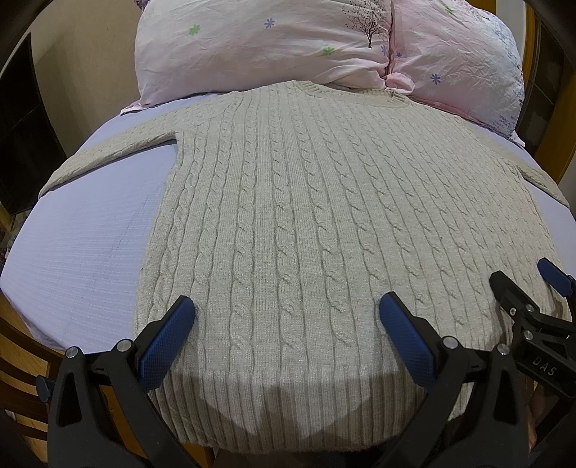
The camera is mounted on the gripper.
Measure the straight-line distance from pixel x=228, y=402 to pixel x=251, y=260. In centimetres, please. Number only.
7.8
What's the as-the-crow-flies distance from pixel x=309, y=373 to pixel x=293, y=345 in centimetres? Number only.
1.6
Now find how far pixel x=352, y=255 is from pixel x=217, y=242. In centimetres, please. Number only.
8.1
How far into the scene is pixel x=251, y=260, counting from the camera in centimetres? Number only.
12.5
